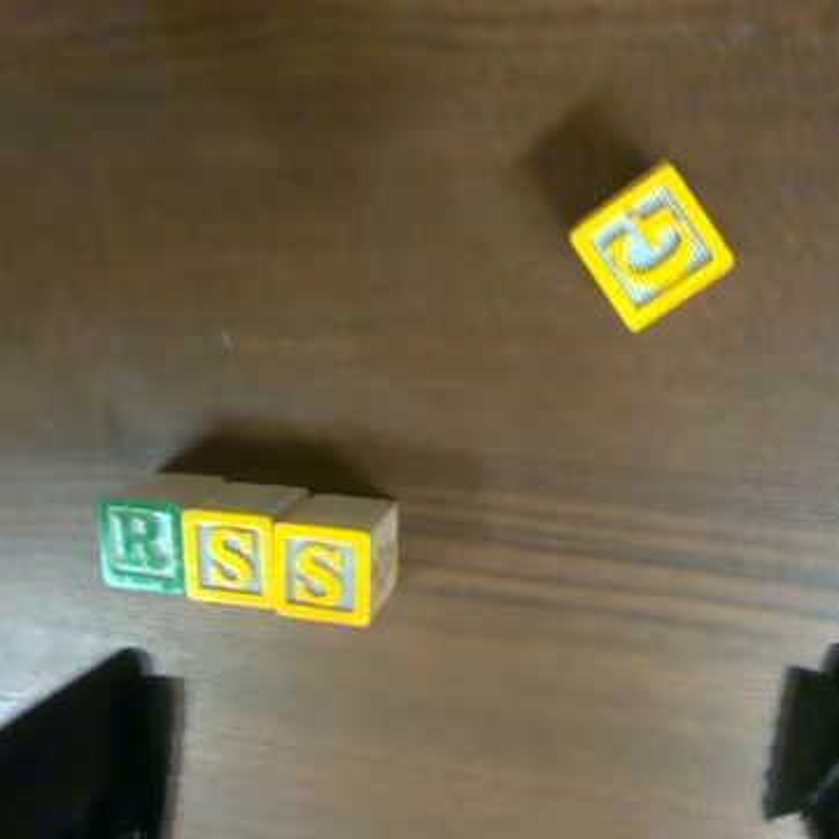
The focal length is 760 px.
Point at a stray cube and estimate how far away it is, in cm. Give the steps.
Pixel: (649, 245)
Opposite edges: (597, 282), (702, 213)
Size in pixels = √((702 − 597)² + (282 − 213)²) = 126 px
Actual size ≈ 3.0 cm
Distance = focal length × actual size / size in pixels = 760 × 3.0 / 126 = 18.1 cm
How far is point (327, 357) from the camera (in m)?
0.246
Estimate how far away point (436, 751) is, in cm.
26.6
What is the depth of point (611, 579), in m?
0.239
